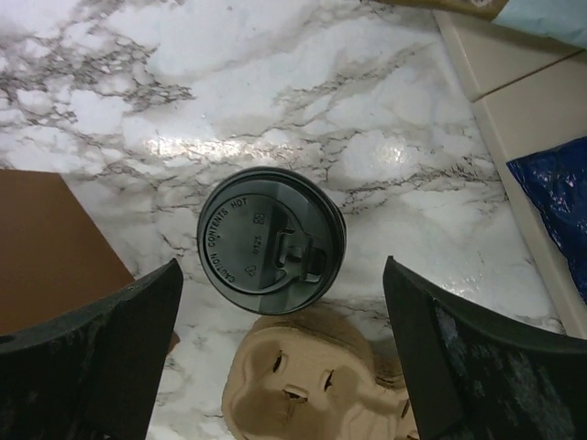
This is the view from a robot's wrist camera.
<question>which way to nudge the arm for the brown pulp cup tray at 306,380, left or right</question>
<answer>Right, no doubt.</answer>
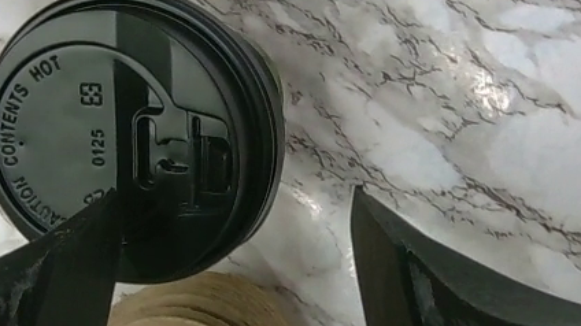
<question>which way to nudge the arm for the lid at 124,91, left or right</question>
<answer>Left, no doubt.</answer>
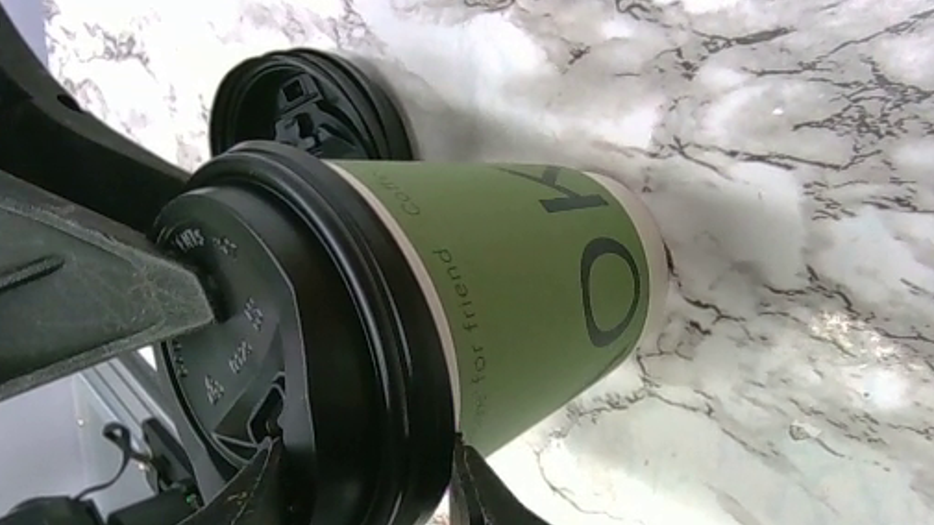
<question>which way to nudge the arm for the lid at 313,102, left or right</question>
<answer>Left, no doubt.</answer>
